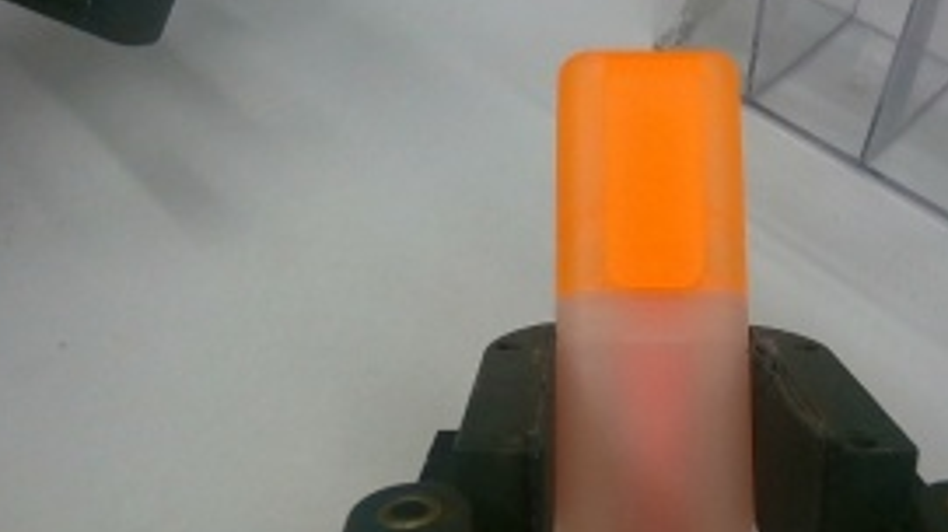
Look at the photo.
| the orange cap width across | 2.3 cm |
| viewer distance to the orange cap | 9.3 cm |
